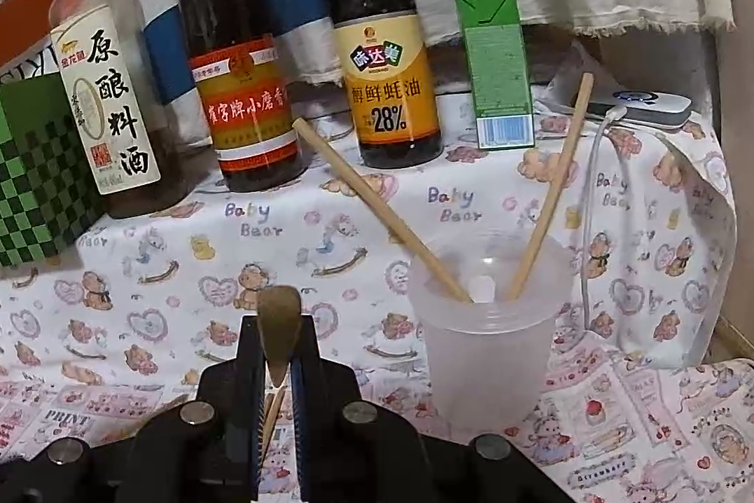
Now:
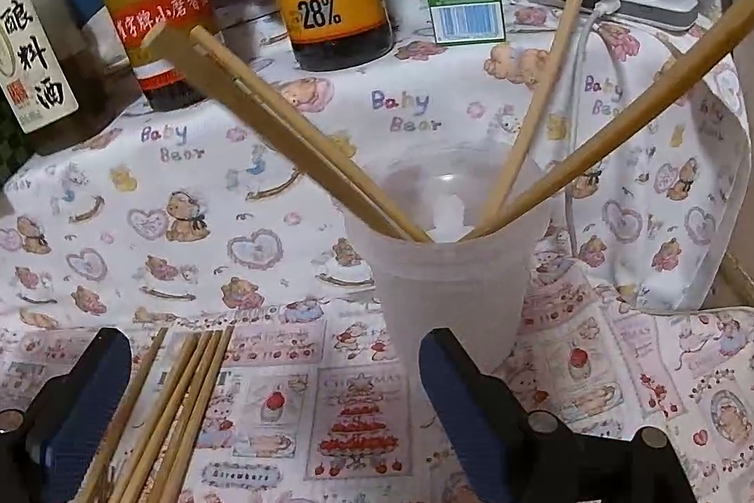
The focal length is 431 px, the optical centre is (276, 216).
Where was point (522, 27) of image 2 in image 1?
[547, 134]
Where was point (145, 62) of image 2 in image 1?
[232, 146]
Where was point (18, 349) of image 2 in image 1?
[57, 400]
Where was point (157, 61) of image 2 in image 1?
[246, 147]
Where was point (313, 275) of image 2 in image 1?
[362, 346]
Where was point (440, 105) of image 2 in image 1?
[481, 199]
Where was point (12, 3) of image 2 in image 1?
[109, 71]
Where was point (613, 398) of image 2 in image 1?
[626, 436]
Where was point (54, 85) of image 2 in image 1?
[140, 155]
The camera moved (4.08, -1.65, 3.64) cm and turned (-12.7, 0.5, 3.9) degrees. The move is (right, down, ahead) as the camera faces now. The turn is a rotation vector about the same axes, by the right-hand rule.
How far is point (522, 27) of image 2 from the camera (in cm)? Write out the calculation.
In image 1: (547, 134)
Lens distortion: too large to triangulate
Depth by eye ~ 20.6 cm
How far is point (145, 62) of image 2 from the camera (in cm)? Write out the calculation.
In image 1: (232, 146)
Lens distortion: too large to triangulate
Depth by eye ~ 24.3 cm
